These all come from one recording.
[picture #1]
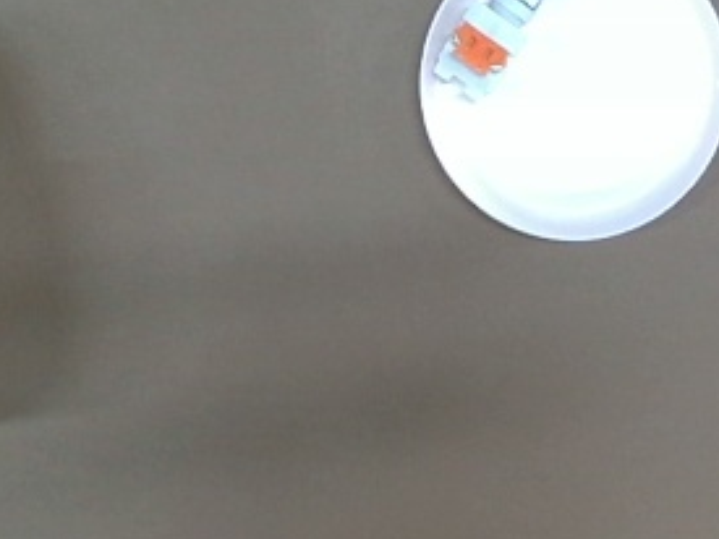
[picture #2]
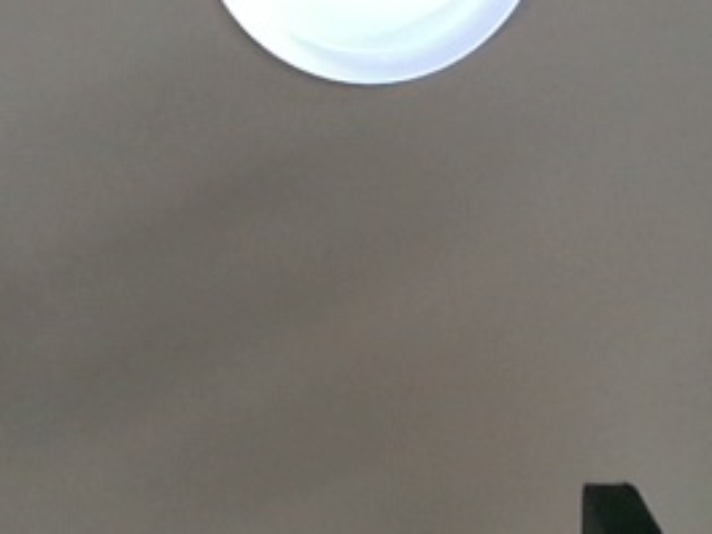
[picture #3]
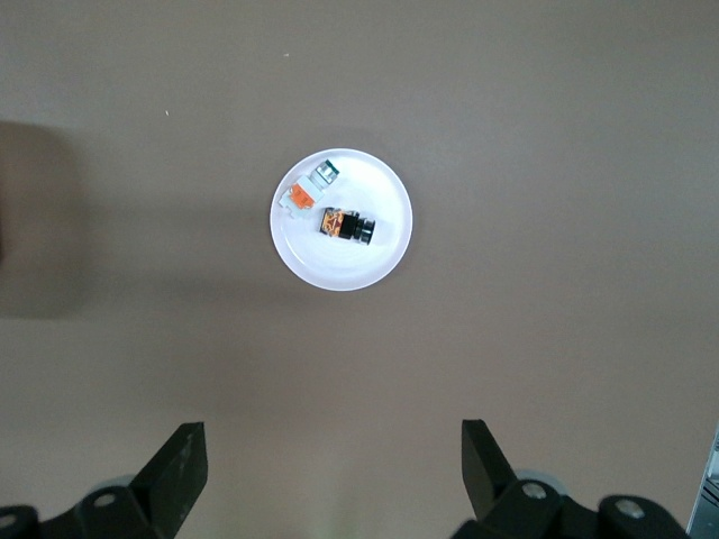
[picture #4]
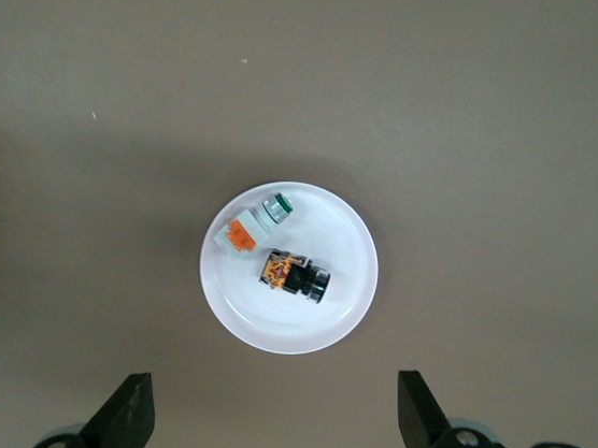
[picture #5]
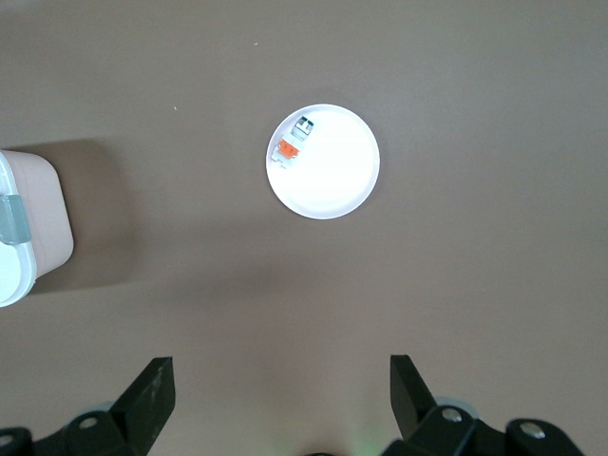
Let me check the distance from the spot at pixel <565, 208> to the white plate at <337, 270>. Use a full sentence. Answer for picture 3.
From the spot at pixel <565, 208> to the white plate at <337, 270> it is 31.9 centimetres.
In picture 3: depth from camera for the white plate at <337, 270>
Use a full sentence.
Along the camera's viewing axis, the white plate at <337, 270> is 58.9 centimetres out.
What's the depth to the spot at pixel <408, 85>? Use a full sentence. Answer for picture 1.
The estimated depth of the spot at pixel <408, 85> from the camera is 62.1 centimetres.
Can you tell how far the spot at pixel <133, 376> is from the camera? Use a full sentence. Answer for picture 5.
The estimated depth of the spot at pixel <133, 376> from the camera is 69.0 centimetres.
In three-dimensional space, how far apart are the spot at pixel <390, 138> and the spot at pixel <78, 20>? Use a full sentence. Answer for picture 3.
The distance separating the spot at pixel <390, 138> and the spot at pixel <78, 20> is roughly 40.1 centimetres.
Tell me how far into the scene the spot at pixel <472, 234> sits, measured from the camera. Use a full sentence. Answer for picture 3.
The distance between the camera and the spot at pixel <472, 234> comes out to 58.9 centimetres.
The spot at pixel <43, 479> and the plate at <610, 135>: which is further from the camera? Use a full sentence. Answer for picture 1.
Between the spot at pixel <43, 479> and the plate at <610, 135>, the object deeper in the scene is the spot at pixel <43, 479>.
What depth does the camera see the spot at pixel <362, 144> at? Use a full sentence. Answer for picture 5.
The range from the camera to the spot at pixel <362, 144> is 59.9 centimetres.
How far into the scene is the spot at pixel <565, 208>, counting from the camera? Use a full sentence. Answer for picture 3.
Measured from the camera, the spot at pixel <565, 208> is 58.5 centimetres away.
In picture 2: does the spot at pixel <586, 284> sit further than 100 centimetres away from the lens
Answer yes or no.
no
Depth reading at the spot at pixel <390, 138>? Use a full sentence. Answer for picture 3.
The spot at pixel <390, 138> appears at a camera distance of 56.0 centimetres.
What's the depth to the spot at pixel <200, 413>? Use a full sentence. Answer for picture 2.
Along the camera's viewing axis, the spot at pixel <200, 413> is 65.1 centimetres out.
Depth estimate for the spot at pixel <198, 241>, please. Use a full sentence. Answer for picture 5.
The spot at pixel <198, 241> lies at roughly 64.1 centimetres from the camera.
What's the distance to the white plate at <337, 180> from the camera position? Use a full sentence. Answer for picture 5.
From the lens, the white plate at <337, 180> is about 61.2 centimetres away.
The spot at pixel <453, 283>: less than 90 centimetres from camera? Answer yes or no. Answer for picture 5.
yes
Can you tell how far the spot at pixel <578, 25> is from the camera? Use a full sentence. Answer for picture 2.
Relative to the camera, the spot at pixel <578, 25> sits at a depth of 56.6 centimetres.
